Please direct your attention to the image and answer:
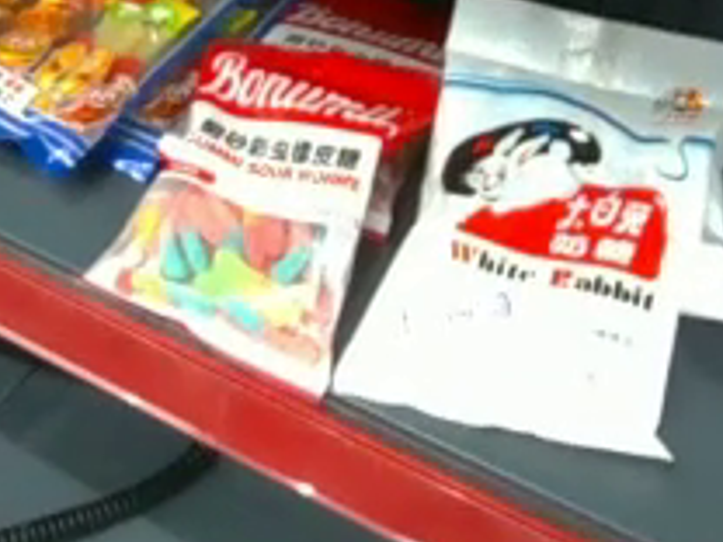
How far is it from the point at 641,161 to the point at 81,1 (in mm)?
307

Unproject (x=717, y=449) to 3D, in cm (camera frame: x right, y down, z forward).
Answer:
(13.9, 7.0, 48.0)

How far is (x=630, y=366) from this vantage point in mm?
472

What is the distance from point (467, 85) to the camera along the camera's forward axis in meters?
0.542

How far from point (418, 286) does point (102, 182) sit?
0.173 m

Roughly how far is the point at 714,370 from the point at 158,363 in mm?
237

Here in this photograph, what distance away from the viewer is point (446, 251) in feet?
1.613

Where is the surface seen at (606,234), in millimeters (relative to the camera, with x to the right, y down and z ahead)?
(101, -16, 491)

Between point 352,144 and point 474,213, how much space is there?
6.3cm

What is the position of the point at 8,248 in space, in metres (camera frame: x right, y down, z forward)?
(-0.167, -0.010, 0.528)

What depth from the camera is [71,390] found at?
3.083 feet

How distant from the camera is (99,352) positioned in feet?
1.709

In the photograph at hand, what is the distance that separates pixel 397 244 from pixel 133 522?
450mm

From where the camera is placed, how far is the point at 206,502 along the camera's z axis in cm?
89.1

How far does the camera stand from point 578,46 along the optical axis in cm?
55.1

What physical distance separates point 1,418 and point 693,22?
61.3cm

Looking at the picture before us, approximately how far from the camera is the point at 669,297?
484 mm

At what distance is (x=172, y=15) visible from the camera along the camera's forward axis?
1.983 ft
